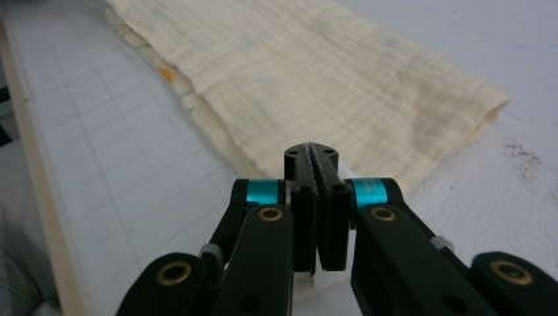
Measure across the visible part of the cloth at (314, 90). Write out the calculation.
True size ~ 21.5 cm
Edge pixels: (163, 77), (500, 108)
Apparent size = sqrt((500 - 163)**2 + (108 - 77)**2) = 338 px
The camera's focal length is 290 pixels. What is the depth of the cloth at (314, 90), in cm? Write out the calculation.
Distance = focal length * true size / apparent size = 290 * 21.5 / 338 = 18.4 cm
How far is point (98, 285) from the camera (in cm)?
12.4
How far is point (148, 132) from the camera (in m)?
0.17
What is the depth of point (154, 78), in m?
0.20
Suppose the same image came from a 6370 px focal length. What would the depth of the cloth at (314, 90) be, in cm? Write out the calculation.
Distance = focal length * true size / apparent size = 6370 * 21.5 / 338 = 405.2 cm
